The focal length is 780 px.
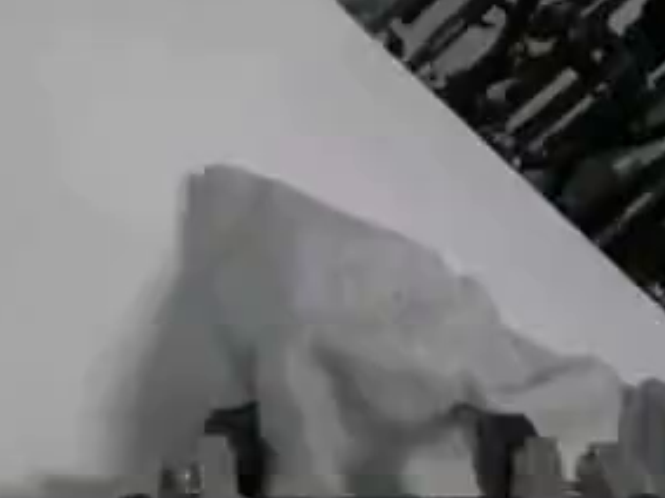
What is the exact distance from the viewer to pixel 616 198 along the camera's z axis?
1.445 meters

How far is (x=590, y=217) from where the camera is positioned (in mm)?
1471

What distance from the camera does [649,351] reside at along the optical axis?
636 millimetres

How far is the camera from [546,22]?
1027 millimetres

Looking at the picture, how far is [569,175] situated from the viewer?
1.491 m

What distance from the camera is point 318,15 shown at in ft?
1.709

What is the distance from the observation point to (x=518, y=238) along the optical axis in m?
0.550

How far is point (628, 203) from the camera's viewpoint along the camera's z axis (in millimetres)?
1405

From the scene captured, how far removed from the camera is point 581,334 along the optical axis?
53.2 centimetres
